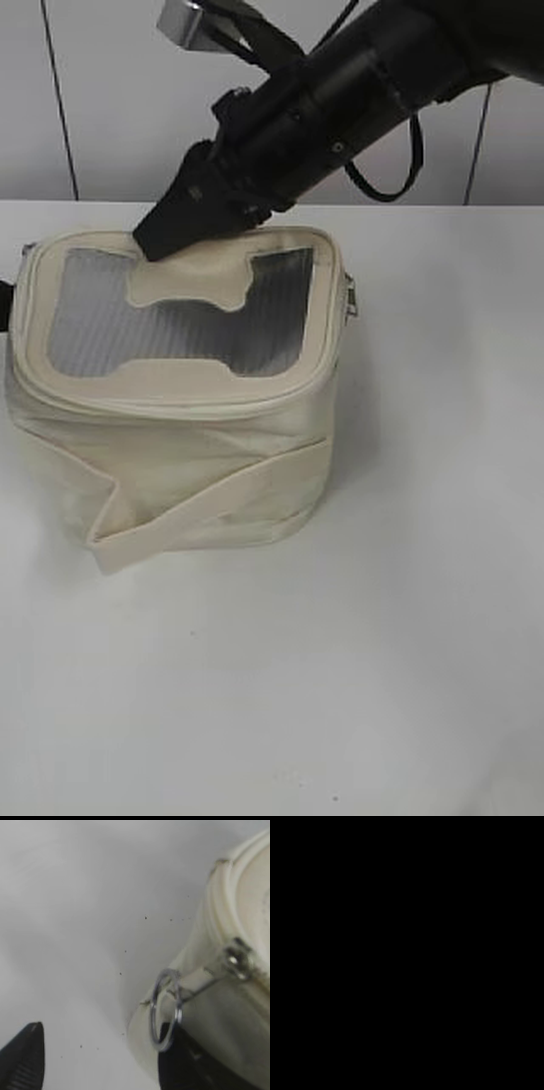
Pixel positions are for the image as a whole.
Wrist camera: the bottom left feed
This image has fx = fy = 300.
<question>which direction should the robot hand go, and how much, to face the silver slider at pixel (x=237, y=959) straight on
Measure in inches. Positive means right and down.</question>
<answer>[1.4, -1.7]</answer>
